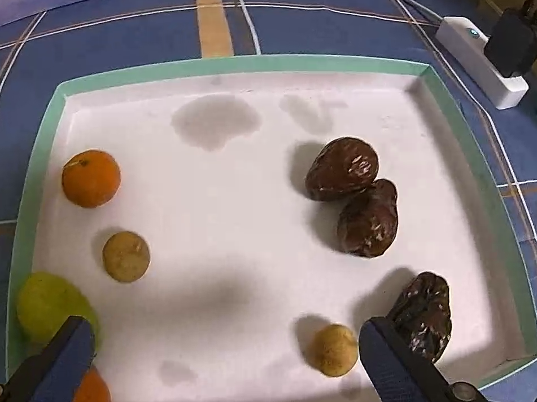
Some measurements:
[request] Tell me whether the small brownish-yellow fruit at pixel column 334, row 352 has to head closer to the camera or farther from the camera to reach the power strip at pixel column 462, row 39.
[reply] farther
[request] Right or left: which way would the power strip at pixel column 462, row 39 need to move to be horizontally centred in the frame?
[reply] left
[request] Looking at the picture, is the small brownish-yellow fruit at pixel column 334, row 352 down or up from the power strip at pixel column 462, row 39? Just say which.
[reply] down
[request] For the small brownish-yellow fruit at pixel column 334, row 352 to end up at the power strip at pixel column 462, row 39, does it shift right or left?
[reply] right
